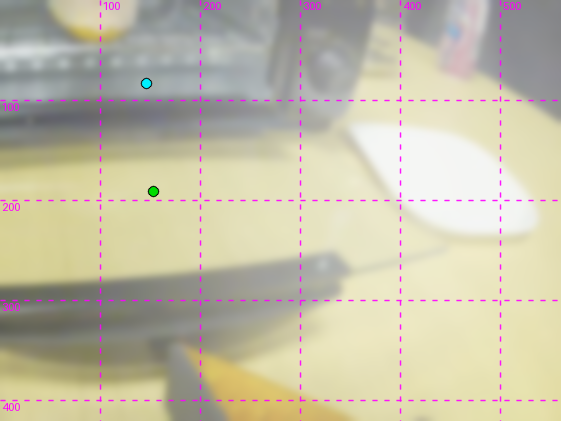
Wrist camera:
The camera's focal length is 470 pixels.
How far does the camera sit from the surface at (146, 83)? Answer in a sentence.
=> The camera is separated from the surface at (146, 83) by 279 mm.
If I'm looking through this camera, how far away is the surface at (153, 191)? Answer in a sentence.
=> Measured from the camera, the surface at (153, 191) is 256 mm away.
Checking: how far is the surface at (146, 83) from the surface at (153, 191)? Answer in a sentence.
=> The surface at (146, 83) and the surface at (153, 191) are 85 mm apart.
